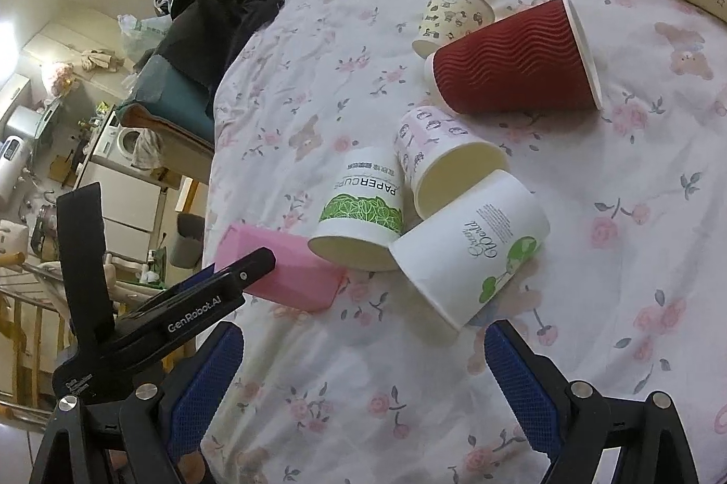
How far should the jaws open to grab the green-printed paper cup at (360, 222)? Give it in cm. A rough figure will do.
5 cm
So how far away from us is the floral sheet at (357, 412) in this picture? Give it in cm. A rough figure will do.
23 cm
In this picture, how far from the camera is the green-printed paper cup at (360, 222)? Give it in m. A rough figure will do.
0.21 m
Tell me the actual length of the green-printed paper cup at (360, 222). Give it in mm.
96 mm
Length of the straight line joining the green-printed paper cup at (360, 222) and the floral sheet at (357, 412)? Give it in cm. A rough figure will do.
15 cm
